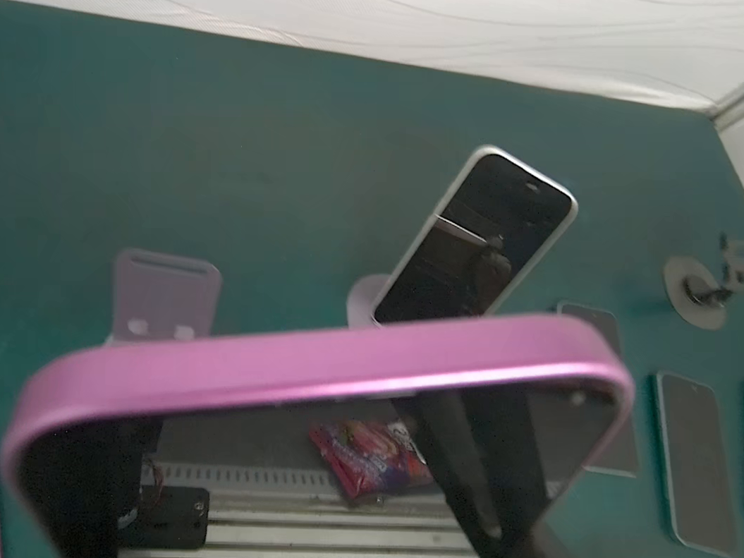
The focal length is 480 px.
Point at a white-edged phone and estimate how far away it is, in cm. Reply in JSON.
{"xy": [503, 213], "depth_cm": 30.3}
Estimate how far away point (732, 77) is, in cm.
65.0
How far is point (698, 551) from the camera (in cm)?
42.1
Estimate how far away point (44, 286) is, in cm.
35.4
